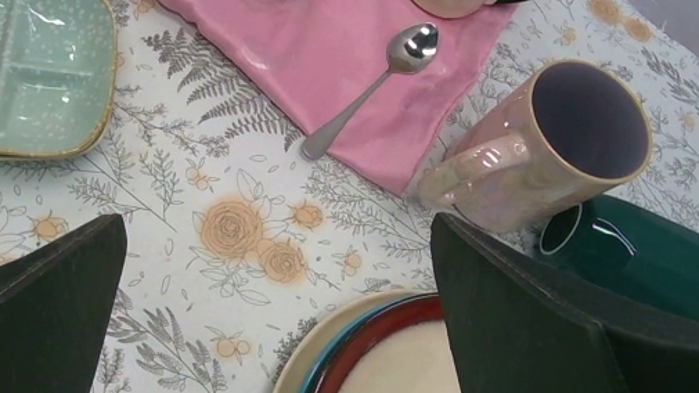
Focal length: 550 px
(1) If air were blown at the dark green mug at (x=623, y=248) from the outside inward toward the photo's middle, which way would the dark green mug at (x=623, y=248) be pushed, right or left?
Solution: left
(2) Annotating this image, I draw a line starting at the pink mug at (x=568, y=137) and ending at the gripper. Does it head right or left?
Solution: left
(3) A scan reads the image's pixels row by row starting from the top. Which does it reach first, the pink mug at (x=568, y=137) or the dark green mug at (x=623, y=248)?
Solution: the pink mug
